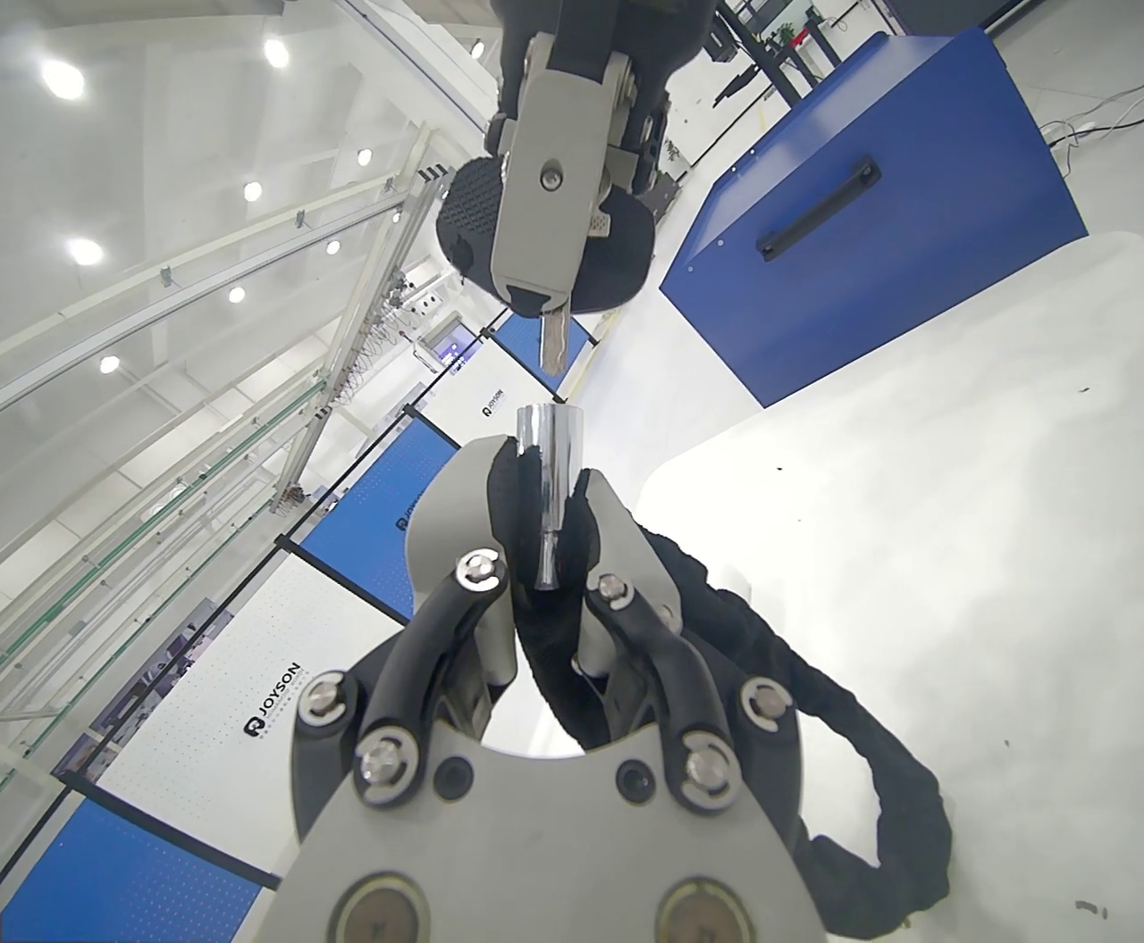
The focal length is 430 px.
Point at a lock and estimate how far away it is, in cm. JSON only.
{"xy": [545, 439], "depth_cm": 11.7}
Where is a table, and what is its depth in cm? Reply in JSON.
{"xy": [894, 537], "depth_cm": 33.0}
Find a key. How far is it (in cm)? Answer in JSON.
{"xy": [553, 346], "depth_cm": 12.3}
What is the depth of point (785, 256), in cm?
52.5
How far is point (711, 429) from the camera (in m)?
1.913
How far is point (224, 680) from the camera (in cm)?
226.6
